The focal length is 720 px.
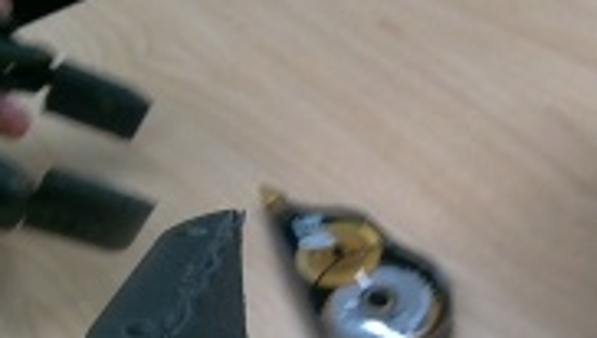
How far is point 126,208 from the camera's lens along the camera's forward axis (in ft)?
0.838

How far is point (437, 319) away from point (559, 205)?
0.079 metres

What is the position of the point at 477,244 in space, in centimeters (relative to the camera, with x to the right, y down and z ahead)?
(6.8, 2.9, 26.4)

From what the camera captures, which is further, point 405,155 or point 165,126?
point 165,126

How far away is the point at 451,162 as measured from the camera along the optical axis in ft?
0.986

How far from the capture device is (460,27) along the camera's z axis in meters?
0.377

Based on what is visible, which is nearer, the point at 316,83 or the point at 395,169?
the point at 395,169

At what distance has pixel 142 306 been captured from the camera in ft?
0.250

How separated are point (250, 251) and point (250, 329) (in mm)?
39

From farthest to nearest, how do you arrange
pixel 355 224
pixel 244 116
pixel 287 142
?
pixel 244 116, pixel 287 142, pixel 355 224

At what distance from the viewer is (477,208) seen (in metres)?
0.278

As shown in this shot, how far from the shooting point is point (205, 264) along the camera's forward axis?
0.086 metres

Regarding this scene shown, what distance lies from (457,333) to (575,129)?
11.9cm

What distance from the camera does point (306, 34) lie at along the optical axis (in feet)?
1.298

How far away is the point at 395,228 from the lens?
0.912 feet

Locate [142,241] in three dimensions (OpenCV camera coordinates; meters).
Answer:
(-0.063, 0.030, 0.297)

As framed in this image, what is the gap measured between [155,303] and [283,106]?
27.6 centimetres

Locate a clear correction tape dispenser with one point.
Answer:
(365,283)
